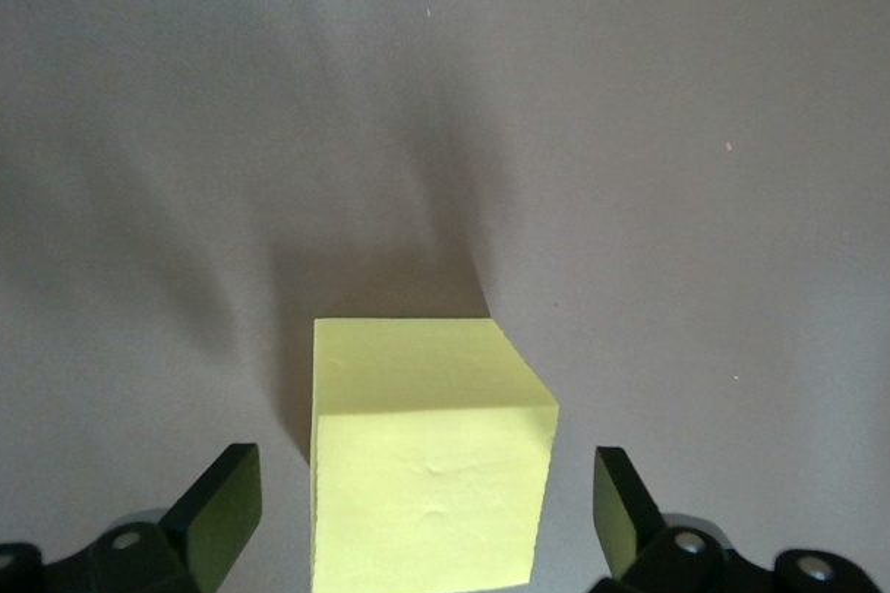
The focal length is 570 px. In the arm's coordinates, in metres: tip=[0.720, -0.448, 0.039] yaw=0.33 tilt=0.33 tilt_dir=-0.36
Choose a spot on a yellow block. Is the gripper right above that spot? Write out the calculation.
Yellow block: pixel (434, 419)
Going straight down, the gripper lands at: (427, 478)
Offset right in the picture ≈ -0.001 m
Offset up in the picture ≈ 0.030 m
Picture right, in the arm's axes = (cos(yaw), sin(yaw)) = (cos(0.33), sin(0.33)) = (0.946, 0.324)
Picture up, in the arm's axes = (-sin(yaw), cos(yaw)) = (-0.324, 0.946)
Move = offset right × picture right + offset up × picture up = -0.001 × (0.946, 0.324) + 0.030 × (-0.324, 0.946) = (-0.011, 0.028) m
New position = tip + move = (0.720, -0.448) + (-0.011, 0.028) = (0.709, -0.420) m
Length of the move = √((-0.011)² + 0.028²) = 0.030 m
Lined up (within 0.02 m)? 0.030 ≥ 0.02, so no
